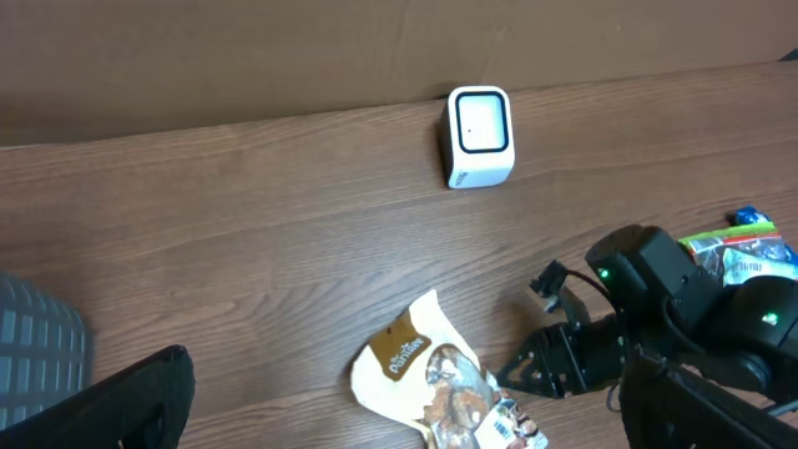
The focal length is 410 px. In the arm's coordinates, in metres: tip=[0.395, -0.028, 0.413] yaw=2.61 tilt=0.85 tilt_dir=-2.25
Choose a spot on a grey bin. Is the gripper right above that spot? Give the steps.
Grey bin: at (45, 336)
Going straight down, the gripper lands at: (341, 384)
Gap right in the image ~ -0.270 m
Gap up in the image ~ 0.036 m
Image right, in the arm's axes = (cos(yaw), sin(yaw)) = (cos(2.61), sin(2.61)) = (-0.862, 0.507)
Image up, in the arm's axes = (-sin(yaw), cos(yaw)) = (-0.507, -0.862)
Move = gap right * image right + gap up * image up = -0.270 * (-0.862, 0.507) + 0.036 * (-0.507, -0.862) = (0.214, -0.168) m
Target = tip + move = (0.395, -0.028) + (0.214, -0.168) = (0.609, -0.196) m
Distance to move = sqrt(0.214**2 + (-0.168)**2) = 0.272 m
Lined up (within 0.02 m)? 0.272 >= 0.02, so no
